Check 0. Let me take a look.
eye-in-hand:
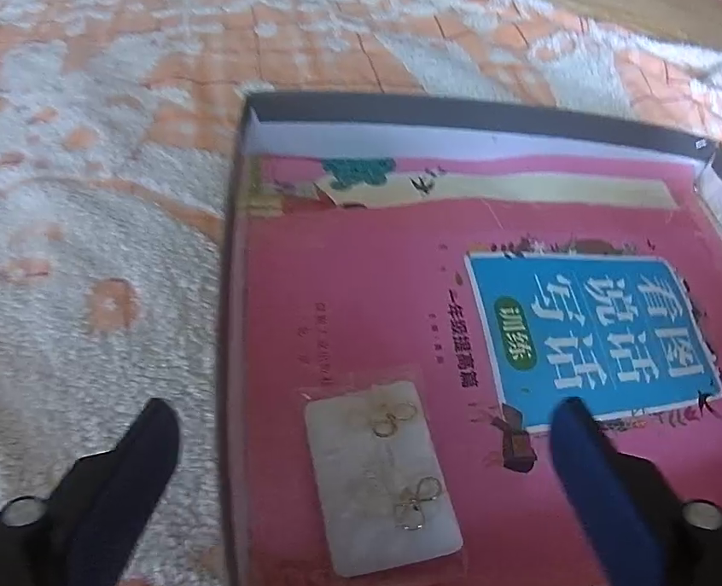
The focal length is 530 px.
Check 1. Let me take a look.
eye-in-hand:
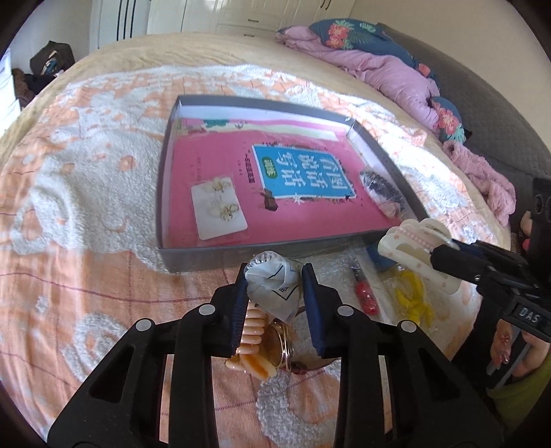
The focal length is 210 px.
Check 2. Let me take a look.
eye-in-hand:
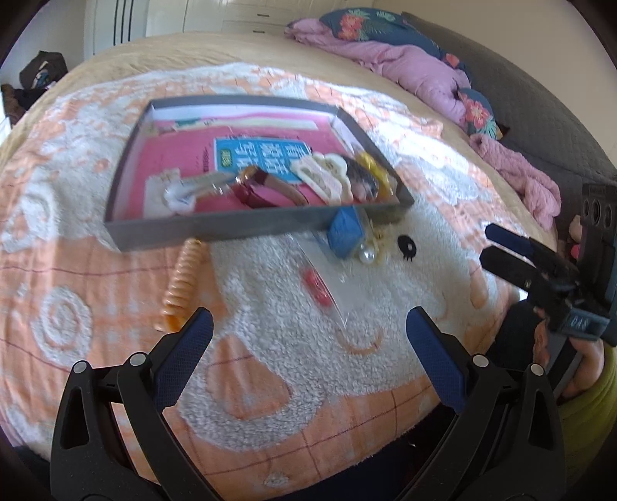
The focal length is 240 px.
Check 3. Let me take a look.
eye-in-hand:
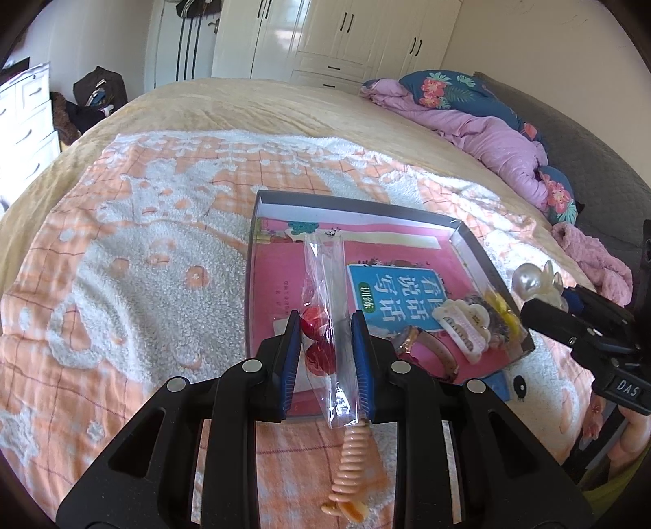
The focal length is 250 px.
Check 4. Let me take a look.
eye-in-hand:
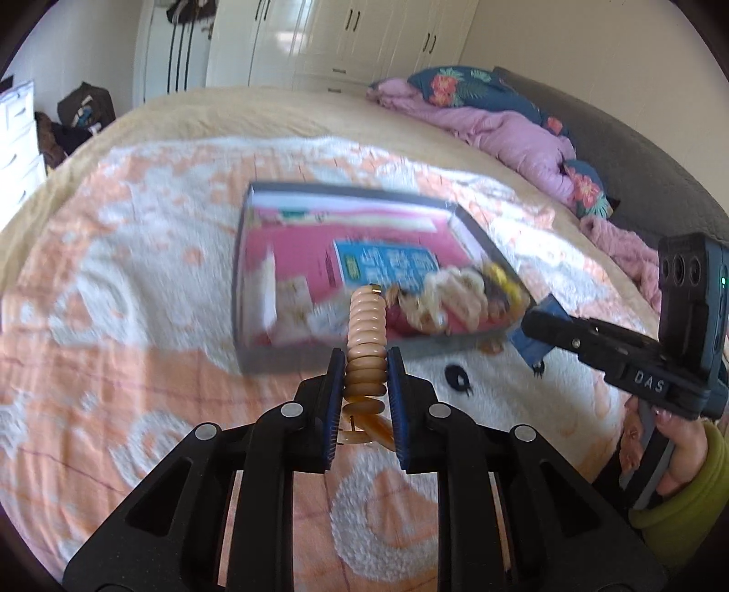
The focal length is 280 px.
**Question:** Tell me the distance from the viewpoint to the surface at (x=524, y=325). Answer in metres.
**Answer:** 0.158 m

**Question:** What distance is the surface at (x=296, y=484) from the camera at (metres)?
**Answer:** 0.135 m

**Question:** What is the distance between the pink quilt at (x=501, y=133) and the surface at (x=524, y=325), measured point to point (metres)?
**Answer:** 1.198 m

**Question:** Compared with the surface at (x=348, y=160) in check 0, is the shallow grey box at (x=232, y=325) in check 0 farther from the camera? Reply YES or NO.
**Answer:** NO

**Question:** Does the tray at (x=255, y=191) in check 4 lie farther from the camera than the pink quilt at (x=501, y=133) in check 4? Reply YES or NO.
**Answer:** NO

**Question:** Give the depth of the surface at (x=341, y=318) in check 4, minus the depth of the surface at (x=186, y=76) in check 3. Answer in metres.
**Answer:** -1.837 m

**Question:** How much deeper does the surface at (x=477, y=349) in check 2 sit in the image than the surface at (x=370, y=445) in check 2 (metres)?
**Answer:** 0.072 m

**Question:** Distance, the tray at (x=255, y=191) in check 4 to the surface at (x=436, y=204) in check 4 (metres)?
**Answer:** 0.254 m

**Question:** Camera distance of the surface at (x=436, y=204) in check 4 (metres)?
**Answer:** 0.392 m

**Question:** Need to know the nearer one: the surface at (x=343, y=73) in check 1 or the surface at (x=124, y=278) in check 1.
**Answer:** The surface at (x=124, y=278) in check 1

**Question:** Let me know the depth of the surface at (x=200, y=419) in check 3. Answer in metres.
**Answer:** 0.061 m

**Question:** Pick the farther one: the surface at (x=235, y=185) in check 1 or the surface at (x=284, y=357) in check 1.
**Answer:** The surface at (x=235, y=185) in check 1

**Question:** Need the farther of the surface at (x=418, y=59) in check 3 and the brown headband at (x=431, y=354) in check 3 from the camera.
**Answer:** The surface at (x=418, y=59) in check 3

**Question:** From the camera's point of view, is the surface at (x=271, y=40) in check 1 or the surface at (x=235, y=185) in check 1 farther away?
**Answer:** The surface at (x=271, y=40) in check 1

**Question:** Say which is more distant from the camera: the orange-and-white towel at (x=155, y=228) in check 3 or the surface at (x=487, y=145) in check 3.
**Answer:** The surface at (x=487, y=145) in check 3

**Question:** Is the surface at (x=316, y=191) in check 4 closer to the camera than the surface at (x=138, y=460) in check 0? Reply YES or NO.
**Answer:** NO

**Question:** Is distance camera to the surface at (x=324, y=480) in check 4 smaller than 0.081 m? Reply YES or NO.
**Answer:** NO

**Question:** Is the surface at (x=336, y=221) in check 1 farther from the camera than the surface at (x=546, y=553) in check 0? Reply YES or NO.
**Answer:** YES

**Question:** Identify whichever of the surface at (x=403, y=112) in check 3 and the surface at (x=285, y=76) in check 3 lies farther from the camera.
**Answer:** The surface at (x=285, y=76) in check 3

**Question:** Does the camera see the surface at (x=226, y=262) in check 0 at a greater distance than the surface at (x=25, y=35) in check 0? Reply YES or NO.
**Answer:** NO

